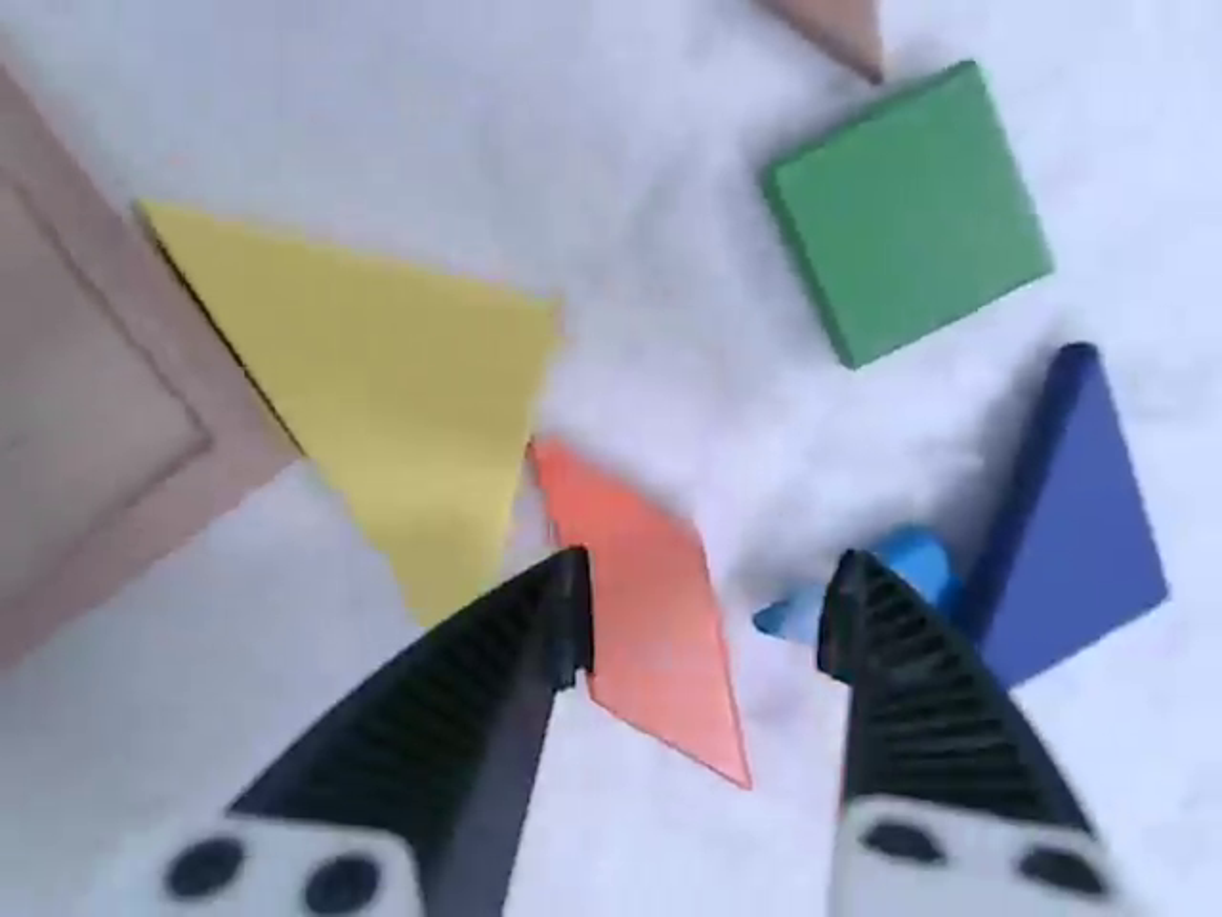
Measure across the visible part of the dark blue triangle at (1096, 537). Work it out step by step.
Actual size: about 2.9 cm
Edge pixels: (1004, 496), (1161, 566)
Size in pixels = sqrt((1161 - 1004)^2 + (566 - 496)^2) = 172 px
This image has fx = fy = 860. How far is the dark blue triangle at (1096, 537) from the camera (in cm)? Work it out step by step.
Distance = focal length * actual size / size in pixels = 860 * 2.9 / 172 = 14.5 cm
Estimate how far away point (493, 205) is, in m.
0.14
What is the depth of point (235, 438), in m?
0.15
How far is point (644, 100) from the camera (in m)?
0.14
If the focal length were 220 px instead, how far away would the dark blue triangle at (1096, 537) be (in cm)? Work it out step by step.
Distance = focal length * actual size / size in pixels = 220 * 2.9 / 172 = 3.7 cm
